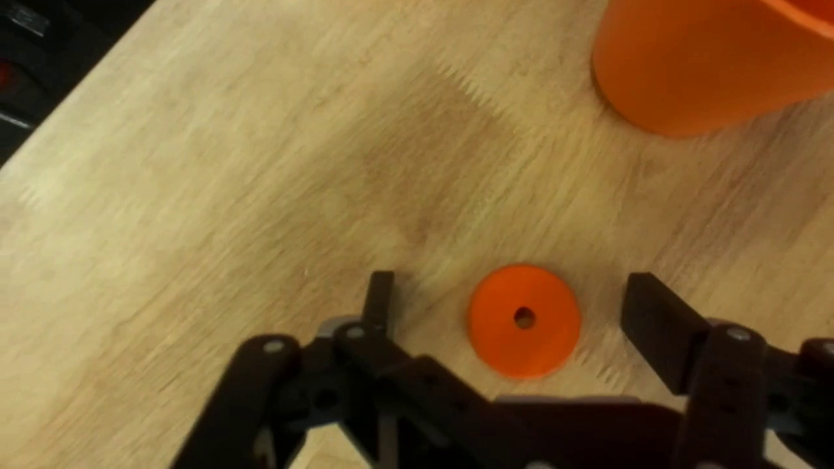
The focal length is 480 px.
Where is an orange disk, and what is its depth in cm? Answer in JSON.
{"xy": [498, 325], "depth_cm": 15.5}
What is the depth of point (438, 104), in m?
0.173
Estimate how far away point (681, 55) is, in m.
0.117
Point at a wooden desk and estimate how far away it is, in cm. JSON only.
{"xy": [227, 228], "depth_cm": 16.9}
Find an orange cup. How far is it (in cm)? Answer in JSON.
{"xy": [707, 64], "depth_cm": 11.3}
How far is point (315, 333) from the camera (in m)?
0.165
